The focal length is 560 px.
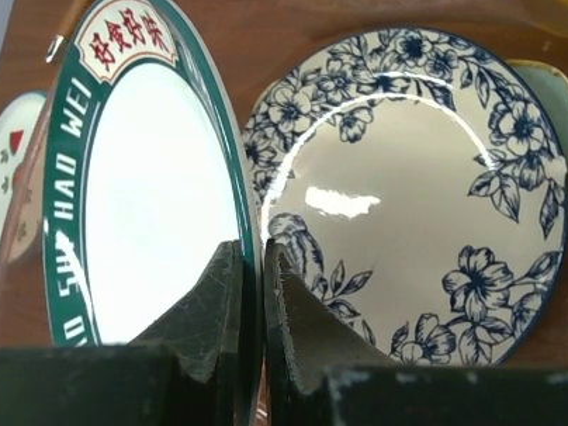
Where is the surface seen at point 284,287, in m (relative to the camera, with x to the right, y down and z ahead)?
(0.000, 0.014, 0.107)

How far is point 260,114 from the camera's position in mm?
372

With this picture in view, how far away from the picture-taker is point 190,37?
0.146m

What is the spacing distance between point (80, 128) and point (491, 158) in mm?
205

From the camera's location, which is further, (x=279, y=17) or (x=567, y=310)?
(x=279, y=17)

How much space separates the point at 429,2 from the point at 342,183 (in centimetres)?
11.5

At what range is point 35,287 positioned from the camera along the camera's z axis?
1.182ft

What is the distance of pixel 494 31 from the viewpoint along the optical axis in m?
0.282

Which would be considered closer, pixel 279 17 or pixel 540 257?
pixel 540 257

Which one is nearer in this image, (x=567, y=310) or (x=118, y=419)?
(x=118, y=419)

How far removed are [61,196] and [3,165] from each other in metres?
0.461

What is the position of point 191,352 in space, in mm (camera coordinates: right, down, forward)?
(-13, 19, 76)

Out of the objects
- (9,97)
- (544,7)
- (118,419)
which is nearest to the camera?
(118,419)

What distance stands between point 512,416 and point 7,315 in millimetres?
374

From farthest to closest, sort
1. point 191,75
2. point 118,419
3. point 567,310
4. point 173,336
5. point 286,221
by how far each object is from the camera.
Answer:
point 286,221
point 567,310
point 191,75
point 173,336
point 118,419

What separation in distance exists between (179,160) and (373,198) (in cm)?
15.8

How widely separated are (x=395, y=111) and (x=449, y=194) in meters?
0.061

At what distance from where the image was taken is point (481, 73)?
28.7 centimetres

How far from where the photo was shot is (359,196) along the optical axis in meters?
0.333

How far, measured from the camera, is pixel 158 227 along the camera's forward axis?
0.717 feet

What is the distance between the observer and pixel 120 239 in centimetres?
24.7

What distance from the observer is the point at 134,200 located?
23.4 cm

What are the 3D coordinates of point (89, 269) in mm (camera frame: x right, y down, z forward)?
(-97, 28, 272)
